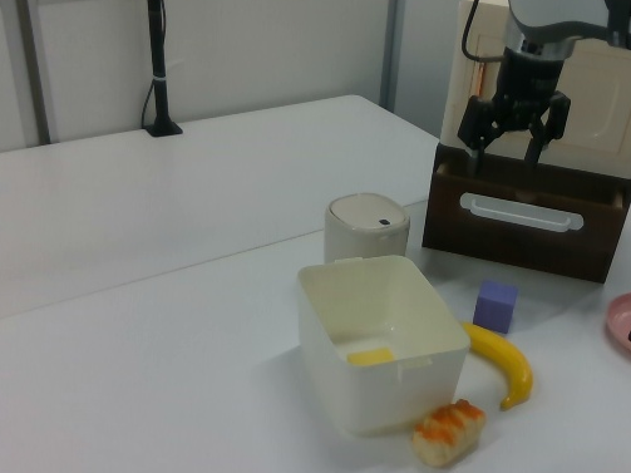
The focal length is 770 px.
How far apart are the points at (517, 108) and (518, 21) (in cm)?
19.8
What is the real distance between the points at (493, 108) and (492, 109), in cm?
0.2
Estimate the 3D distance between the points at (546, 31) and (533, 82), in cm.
16.5
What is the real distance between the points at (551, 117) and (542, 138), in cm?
3.2
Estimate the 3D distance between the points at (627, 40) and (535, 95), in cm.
24.0
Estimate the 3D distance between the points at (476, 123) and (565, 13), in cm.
23.7
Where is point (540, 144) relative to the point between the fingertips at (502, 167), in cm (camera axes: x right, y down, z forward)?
4.9, -2.9, -1.0
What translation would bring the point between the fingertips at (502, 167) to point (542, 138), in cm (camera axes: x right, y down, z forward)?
5.0, -3.5, -2.1
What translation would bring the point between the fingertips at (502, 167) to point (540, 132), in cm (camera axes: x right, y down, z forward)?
4.3, -4.1, -3.6
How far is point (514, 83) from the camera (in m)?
0.938
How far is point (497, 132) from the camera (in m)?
0.979
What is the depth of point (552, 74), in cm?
93.1
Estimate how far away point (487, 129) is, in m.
0.988
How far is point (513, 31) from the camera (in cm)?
90.7
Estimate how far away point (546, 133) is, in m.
1.021
